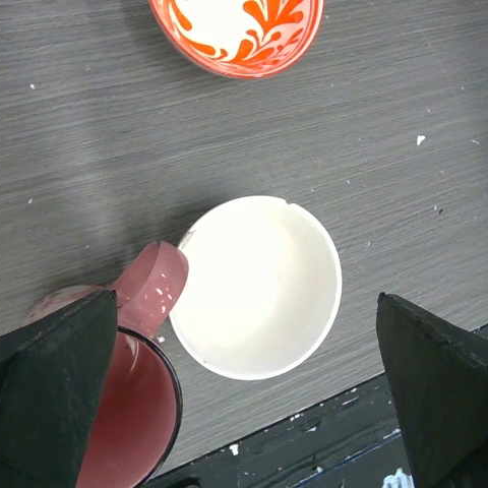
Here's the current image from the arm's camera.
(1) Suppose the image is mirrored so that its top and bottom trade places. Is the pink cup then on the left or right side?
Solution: Left
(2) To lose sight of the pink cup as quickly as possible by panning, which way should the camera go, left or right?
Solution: Right
